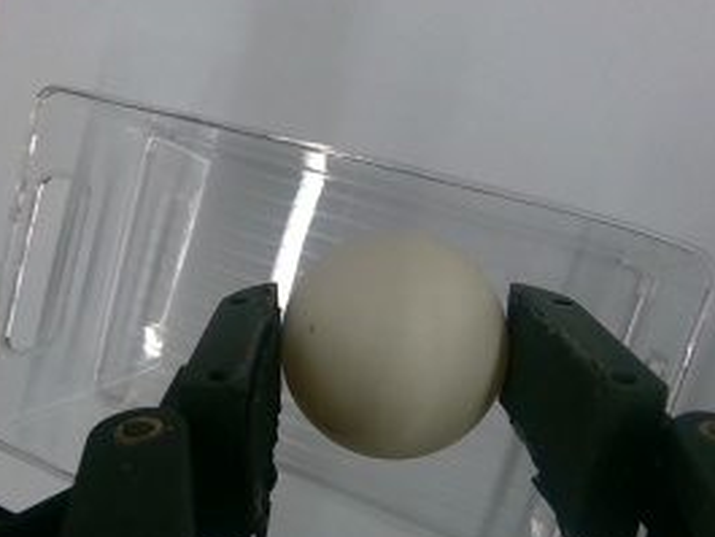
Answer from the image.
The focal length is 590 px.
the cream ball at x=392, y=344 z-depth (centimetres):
9.2
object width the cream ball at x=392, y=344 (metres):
0.037
